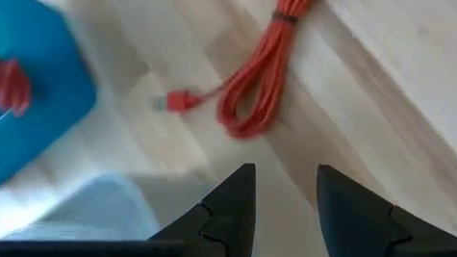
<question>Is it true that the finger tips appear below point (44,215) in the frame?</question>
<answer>No.</answer>
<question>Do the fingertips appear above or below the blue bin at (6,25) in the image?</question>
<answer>The fingertips appear below the blue bin at (6,25) in the image.</answer>
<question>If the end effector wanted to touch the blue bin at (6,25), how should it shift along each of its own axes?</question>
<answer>You'd move 19.0 centimetres to the left, 5.1 centimetres up and 13.1 centimetres forward.</answer>
